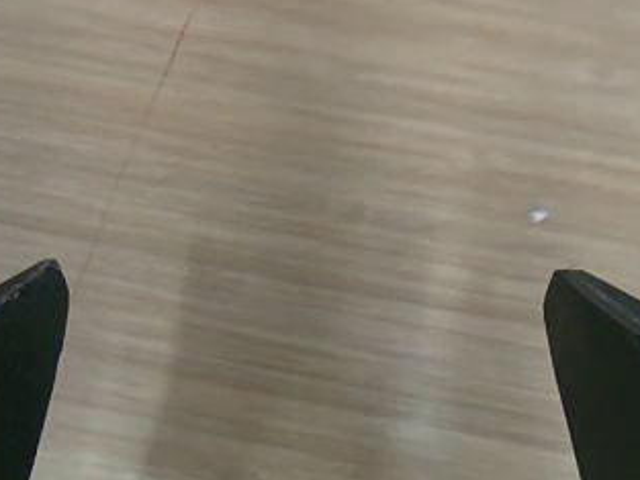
depth reading for the surface at (540,86): 0.208 m
the surface at (350,264) distance from the surface at (330,115): 0.039 m
the surface at (546,387) distance from viewpoint: 0.194 m
measured depth of the surface at (624,164): 0.204 m
the surface at (350,264) distance from viewpoint: 0.201 m
the surface at (352,366) distance from lens: 0.196 m
the surface at (330,115) depth estimate: 0.208 m
